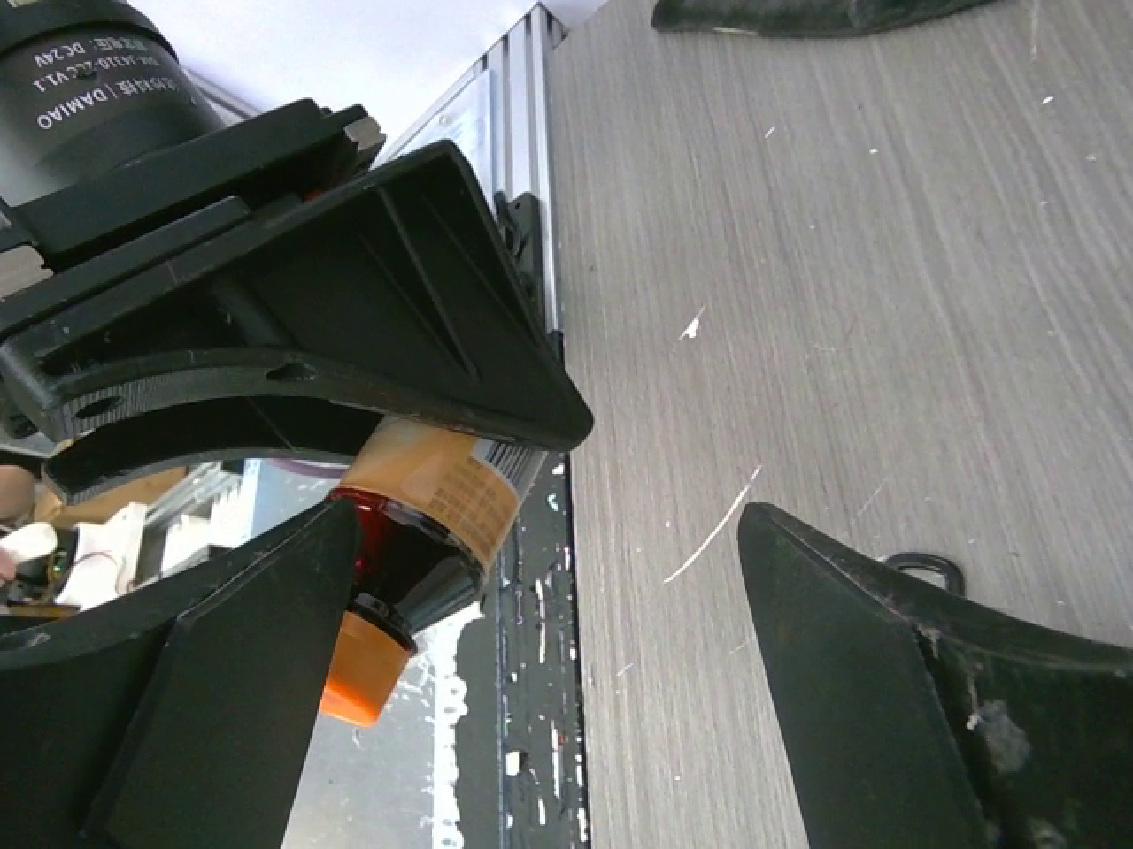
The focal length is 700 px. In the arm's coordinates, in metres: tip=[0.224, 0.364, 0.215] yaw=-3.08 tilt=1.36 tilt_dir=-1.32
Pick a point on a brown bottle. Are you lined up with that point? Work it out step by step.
Brown bottle: at (438, 494)
Going straight down, the gripper lands at: (874, 623)
Offset right in the image: about -0.023 m
Offset up in the image: about 0.006 m
Image right, in the arm's axes = (cos(yaw), sin(yaw)) = (cos(-3.08), sin(-3.08)) = (-0.998, -0.062)
Image up, in the arm's axes = (-sin(yaw), cos(yaw)) = (0.062, -0.998)
Move = offset right * image right + offset up * image up = -0.023 * (-0.998, -0.062) + 0.006 * (0.062, -0.998) = (0.023, -0.005) m
Goal = tip + move = (0.224, 0.364) + (0.023, -0.005) = (0.247, 0.359) m
Length of the move = sqrt(0.023^2 + (-0.005)^2) = 0.024 m
Lined up (within 0.02 m)? 0.024 >= 0.02, so no
